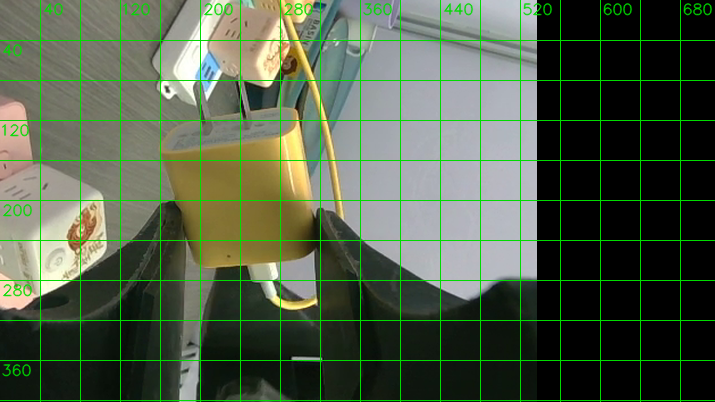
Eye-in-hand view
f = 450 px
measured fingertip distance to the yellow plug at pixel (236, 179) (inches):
1.0
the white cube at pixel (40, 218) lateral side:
left
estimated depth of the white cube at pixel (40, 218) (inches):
9.8
